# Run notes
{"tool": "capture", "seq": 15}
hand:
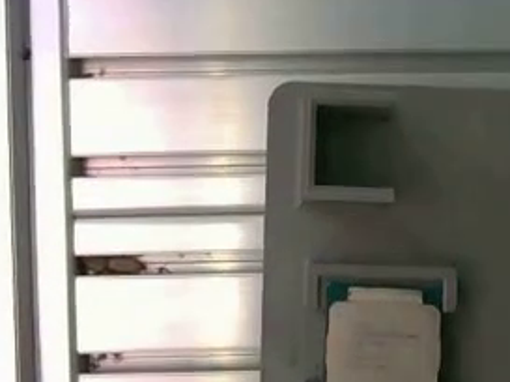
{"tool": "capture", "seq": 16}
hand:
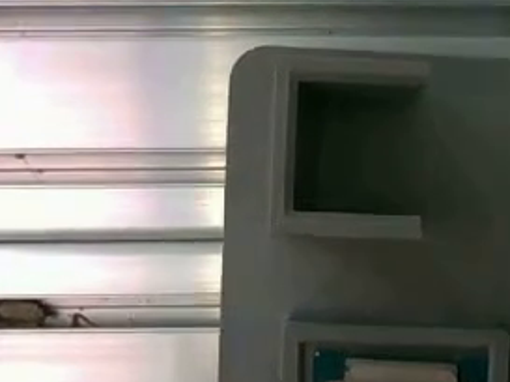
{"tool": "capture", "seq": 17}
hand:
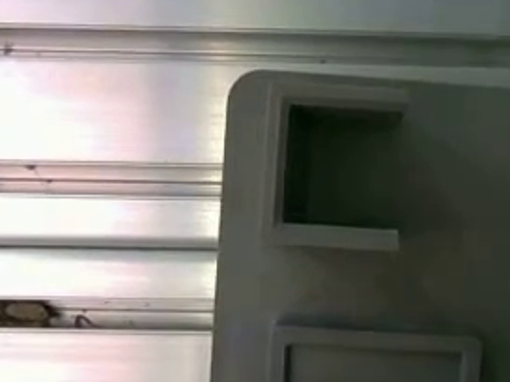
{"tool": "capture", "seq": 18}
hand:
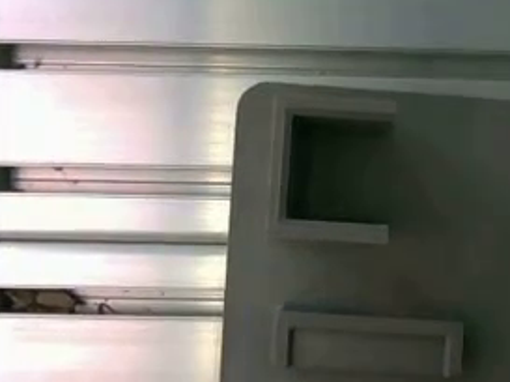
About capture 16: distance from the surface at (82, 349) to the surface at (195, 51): 87 millimetres.
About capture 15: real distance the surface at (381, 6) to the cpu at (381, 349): 137 millimetres.
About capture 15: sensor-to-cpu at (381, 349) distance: 275 millimetres.
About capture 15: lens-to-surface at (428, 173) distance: 290 millimetres.
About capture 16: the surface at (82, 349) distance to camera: 210 millimetres.
